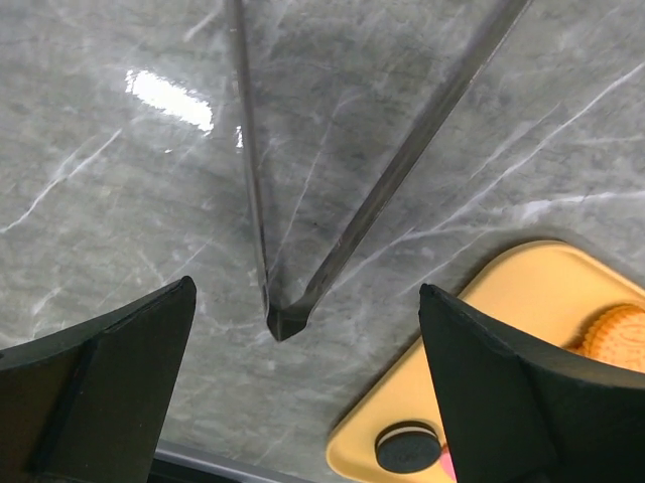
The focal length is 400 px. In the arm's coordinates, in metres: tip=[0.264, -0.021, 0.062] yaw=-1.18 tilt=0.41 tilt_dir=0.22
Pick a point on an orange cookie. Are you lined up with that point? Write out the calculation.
Orange cookie: pixel (615, 341)
Spot straight below the gripper: (302, 228)
Error right in the image ≈ 0.175 m
Error up in the image ≈ -0.063 m
Image right, in the arm's axes = (cos(yaw), sin(yaw)) = (cos(-1.18), sin(-1.18)) = (0.381, -0.925)
Image up, in the arm's axes = (-sin(yaw), cos(yaw)) = (0.925, 0.381)
Move = error right * image right + error up * image up = 0.175 * (0.381, -0.925) + (-0.063) * (0.925, 0.381) = (0.008, -0.186) m
Target = tip + move = (0.264, -0.021) + (0.008, -0.186) = (0.272, -0.207) m
Length of the move = sqrt(0.008^2 + (-0.186)^2) = 0.186 m
Lined up (within 0.02 m)? 0.186 >= 0.02, so no
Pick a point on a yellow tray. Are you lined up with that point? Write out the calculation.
Yellow tray: pixel (547, 289)
Spot straight below the gripper: (302, 228)
Error right in the image ≈ 0.138 m
Error up in the image ≈ -0.038 m
Image right, in the arm's axes = (cos(yaw), sin(yaw)) = (cos(-1.18), sin(-1.18)) = (0.381, -0.925)
Image up, in the arm's axes = (-sin(yaw), cos(yaw)) = (0.925, 0.381)
Move = error right * image right + error up * image up = 0.138 * (0.381, -0.925) + (-0.038) * (0.925, 0.381) = (0.017, -0.142) m
Target = tip + move = (0.264, -0.021) + (0.017, -0.142) = (0.281, -0.163) m
Length of the move = sqrt(0.017^2 + (-0.142)^2) = 0.143 m
Lined up (within 0.02 m)? 0.143 >= 0.02, so no
